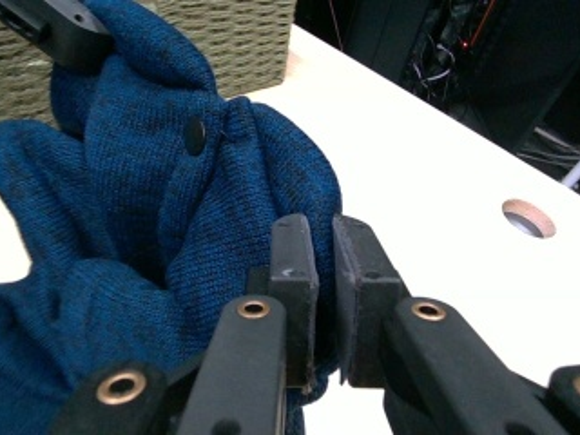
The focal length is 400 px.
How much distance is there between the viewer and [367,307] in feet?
0.241

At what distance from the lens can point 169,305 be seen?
0.344 ft

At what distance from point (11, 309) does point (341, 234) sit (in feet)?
0.629

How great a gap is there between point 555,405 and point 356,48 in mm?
1582

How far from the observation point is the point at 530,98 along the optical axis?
138.8 centimetres

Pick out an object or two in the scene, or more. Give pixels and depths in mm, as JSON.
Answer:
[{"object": "knit", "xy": [169, 202], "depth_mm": 109}]

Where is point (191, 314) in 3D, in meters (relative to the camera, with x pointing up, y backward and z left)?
(-0.025, -0.101, 0.026)

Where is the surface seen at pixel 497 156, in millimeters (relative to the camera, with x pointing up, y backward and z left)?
(65, -424, -221)

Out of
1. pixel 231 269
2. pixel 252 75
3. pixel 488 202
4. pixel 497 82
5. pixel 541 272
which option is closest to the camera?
pixel 231 269

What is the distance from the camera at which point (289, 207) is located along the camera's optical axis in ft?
0.351

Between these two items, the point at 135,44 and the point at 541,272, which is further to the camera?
the point at 541,272

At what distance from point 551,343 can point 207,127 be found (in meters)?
0.284

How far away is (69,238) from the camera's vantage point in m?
0.130

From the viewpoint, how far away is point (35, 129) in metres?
0.130

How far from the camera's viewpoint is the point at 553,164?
6.006 ft

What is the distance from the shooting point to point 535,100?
1362 millimetres

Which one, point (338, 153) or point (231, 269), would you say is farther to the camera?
point (338, 153)

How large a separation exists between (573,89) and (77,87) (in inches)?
89.72
